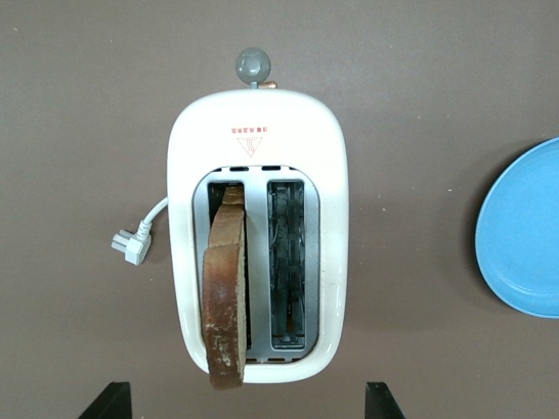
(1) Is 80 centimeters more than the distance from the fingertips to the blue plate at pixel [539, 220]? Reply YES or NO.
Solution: YES.
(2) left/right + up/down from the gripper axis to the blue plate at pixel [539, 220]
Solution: 29.6 centimeters to the right, 6.1 centimeters up.
